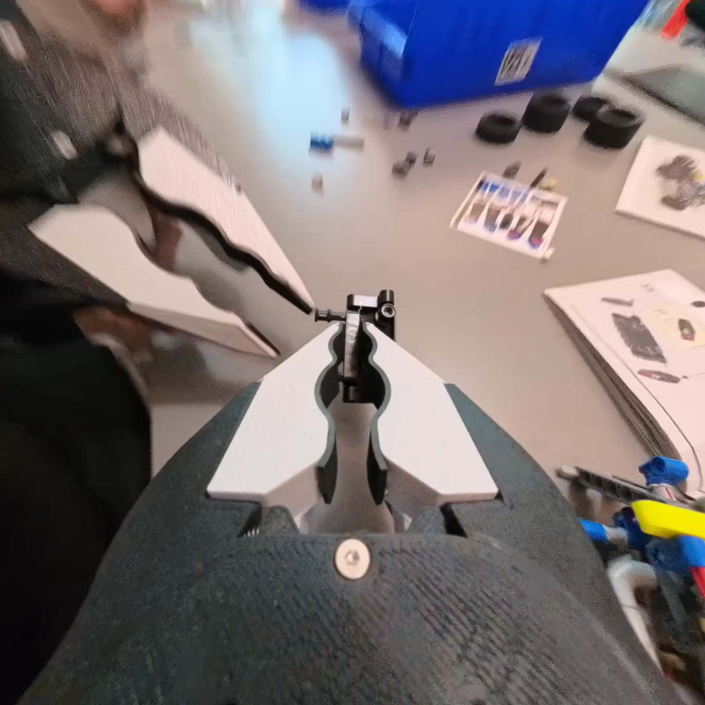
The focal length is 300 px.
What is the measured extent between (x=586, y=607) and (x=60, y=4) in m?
0.301

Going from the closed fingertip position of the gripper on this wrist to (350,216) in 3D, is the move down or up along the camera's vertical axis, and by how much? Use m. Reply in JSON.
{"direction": "up", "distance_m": 0.105}

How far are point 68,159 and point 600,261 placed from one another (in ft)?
1.066

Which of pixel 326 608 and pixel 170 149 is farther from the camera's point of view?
pixel 170 149

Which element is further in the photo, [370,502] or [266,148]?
[266,148]

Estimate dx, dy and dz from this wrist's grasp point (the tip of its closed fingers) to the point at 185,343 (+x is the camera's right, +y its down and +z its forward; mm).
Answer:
(-113, 8, 47)

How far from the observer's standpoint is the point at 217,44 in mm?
458

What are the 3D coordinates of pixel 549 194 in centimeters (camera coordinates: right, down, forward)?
(18.1, -14.5, 27.2)

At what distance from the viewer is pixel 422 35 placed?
0.290m

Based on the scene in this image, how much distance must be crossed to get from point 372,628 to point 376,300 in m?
0.131

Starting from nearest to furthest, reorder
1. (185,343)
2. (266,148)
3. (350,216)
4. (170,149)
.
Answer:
(170,149)
(185,343)
(350,216)
(266,148)

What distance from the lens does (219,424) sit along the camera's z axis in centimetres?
7.9

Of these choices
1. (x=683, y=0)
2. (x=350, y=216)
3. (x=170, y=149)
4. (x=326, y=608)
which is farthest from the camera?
(x=683, y=0)

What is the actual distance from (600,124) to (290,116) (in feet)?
1.077

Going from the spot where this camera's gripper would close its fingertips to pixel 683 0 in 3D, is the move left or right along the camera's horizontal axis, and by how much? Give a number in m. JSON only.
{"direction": "right", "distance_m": 1.889}

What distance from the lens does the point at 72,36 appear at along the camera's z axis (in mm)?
147

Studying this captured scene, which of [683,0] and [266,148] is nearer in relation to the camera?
[266,148]

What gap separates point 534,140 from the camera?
31.7 cm

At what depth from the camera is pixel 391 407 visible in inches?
3.35

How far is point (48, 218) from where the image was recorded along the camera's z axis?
0.115 m

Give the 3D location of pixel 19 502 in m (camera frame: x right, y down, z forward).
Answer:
(-0.157, 0.071, 0.140)

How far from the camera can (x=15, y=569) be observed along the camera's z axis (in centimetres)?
12.6

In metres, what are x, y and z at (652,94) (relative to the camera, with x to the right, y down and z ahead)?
(0.374, -0.322, 0.368)

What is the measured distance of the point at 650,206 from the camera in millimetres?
258

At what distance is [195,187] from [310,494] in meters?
0.139

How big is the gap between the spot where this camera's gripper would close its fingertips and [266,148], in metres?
0.276

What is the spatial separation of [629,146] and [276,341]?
1.357ft
